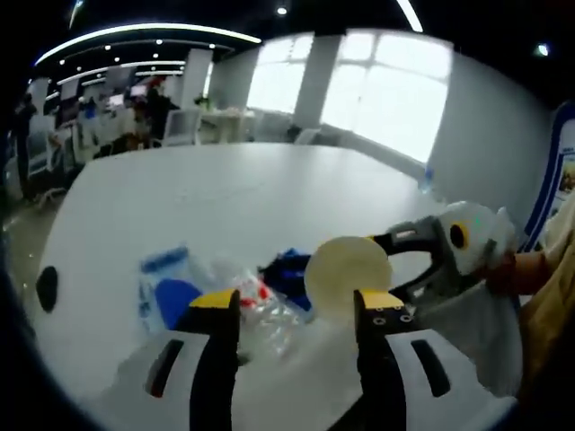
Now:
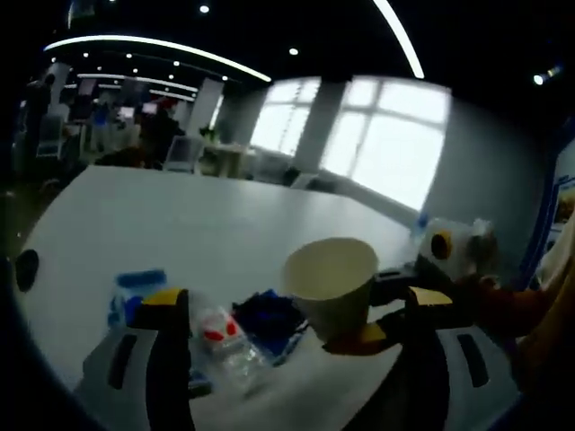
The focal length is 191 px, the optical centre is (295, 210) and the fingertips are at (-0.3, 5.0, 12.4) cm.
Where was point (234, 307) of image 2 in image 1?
[261, 271]
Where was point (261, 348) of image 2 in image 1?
[293, 307]
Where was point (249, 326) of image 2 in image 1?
[278, 287]
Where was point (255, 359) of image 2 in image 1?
[289, 320]
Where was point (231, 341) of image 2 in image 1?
[264, 305]
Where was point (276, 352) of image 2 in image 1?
[306, 308]
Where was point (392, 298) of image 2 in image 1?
[409, 249]
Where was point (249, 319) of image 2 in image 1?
[276, 280]
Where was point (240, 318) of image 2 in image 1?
[268, 280]
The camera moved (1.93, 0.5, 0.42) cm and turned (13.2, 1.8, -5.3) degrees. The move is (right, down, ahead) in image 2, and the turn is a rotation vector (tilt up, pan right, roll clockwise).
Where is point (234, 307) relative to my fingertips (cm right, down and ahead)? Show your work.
In image 1: (261, 271)
Lens distortion: too large to triangulate
Depth ≈ 28.3 cm
Right of the camera ≈ -10.2 cm
Down from the camera ≈ 16.5 cm
From the fingertips = (right, down, depth) − fingertips = (-10.2, 16.5, 28.3) − (-0.3, 5.0, 12.4) = (-9.9, 11.5, 15.9) cm
Would closing now pinch that exact spot? no
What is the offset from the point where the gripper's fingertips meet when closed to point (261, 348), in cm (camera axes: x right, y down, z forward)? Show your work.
In image 1: (293, 307)
Lens distortion: too large to triangulate
Depth ≈ 21.4 cm
Right of the camera ≈ -4.7 cm
Down from the camera ≈ 19.5 cm
From the fingertips = (right, down, depth) − fingertips = (-4.7, 19.5, 21.4) − (-0.3, 5.0, 12.4) = (-4.4, 14.5, 9.0) cm
Would closing now pinch that exact spot? no
